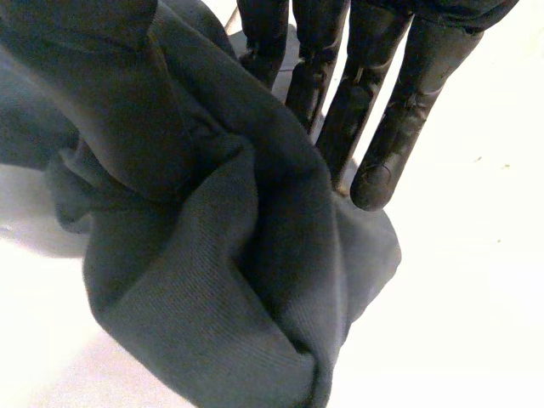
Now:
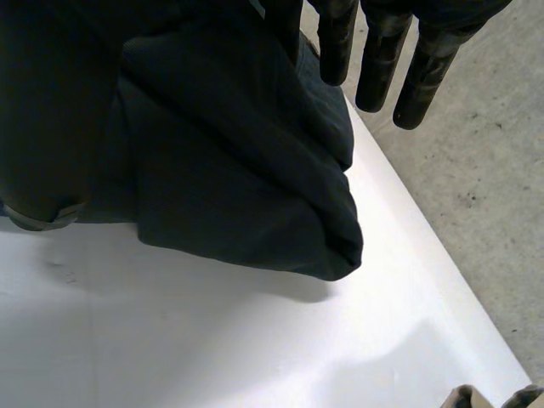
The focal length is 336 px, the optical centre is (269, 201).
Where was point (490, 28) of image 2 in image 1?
[472, 69]
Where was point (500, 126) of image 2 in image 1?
[507, 166]
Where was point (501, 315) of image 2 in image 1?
out of view
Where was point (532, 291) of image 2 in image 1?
out of view
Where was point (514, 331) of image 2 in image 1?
out of view
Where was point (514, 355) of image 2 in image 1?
out of view
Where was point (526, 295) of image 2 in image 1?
out of view
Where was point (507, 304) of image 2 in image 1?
out of view
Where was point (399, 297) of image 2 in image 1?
out of view
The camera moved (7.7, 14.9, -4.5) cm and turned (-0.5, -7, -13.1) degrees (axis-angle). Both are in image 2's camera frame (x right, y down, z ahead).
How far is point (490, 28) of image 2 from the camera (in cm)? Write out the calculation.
In image 1: (472, 69)
Lens distortion: small
Corrected for the turn = (472, 69) rotated by (0.5, 7, 13.1) degrees = (562, 112)
Shift in y = 112 - 28 = 84 px
Pixels from centre = 112 - 201 = -89 px
Depth = (focal length * move down - pixels from centre * move ahead) / shift = (336 * 14.9 - (-89) * (-4.5)) / 84 = (5006.4 - 400.5) / 84 = 4605.9 / 84 = 54.8 cm
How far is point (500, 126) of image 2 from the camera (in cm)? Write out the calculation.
In image 1: (507, 166)
Lens distortion: small
Corrected for the turn = (507, 166) rotated by (0.5, 7, 13.1) degrees = (577, 225)
Shift in y = 225 - 126 = 99 px
Pixels from centre = 225 - 201 = 24 px
Depth = (focal length * move down - pixels from centre * move ahead) / shift = (336 * 14.9 - 24 * (-4.5)) / 99 = (5006.4 - (-108)) / 99 = 5114.4 / 99 = 51.7 cm
